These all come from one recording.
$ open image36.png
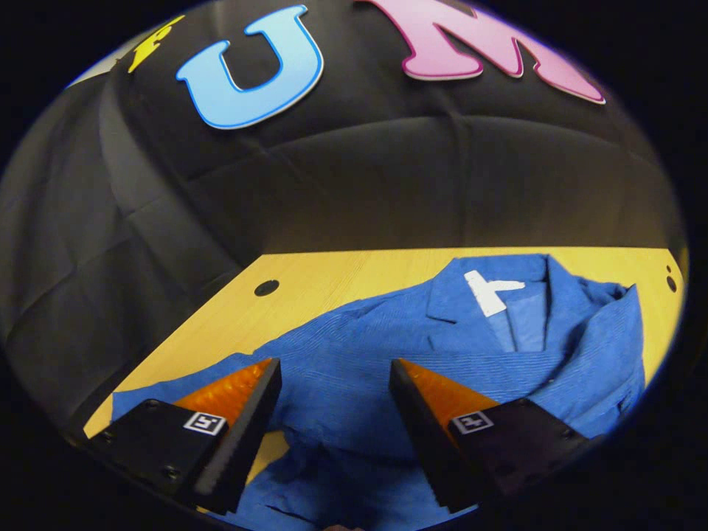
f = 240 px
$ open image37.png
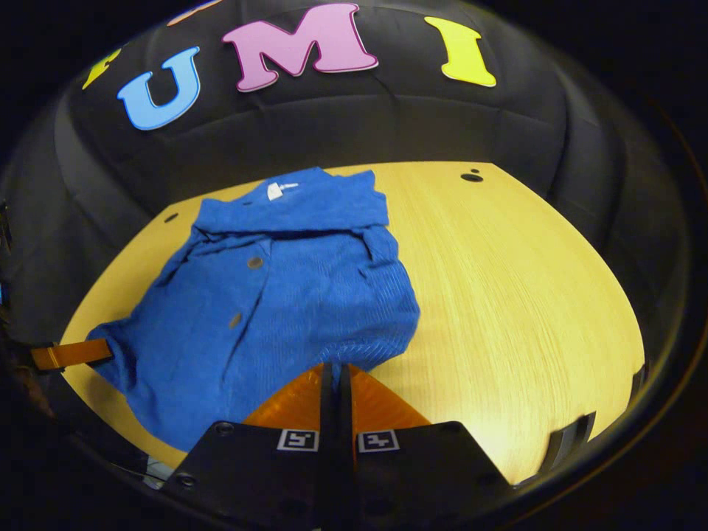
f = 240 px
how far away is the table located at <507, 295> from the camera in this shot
approximately 22.1 cm
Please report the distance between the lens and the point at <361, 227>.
approximately 33.0 cm
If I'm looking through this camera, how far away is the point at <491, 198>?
approximately 38.8 cm
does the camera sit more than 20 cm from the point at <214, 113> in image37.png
yes
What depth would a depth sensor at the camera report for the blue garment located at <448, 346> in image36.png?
approximately 20.2 cm
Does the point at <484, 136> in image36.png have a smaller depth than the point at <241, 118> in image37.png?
yes
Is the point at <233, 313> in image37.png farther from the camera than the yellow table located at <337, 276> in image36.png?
no
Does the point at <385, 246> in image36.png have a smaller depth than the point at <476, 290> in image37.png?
no
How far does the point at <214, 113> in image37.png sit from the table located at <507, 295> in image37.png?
approximately 75.1 cm
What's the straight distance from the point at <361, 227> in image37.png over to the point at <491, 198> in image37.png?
approximately 28.3 cm
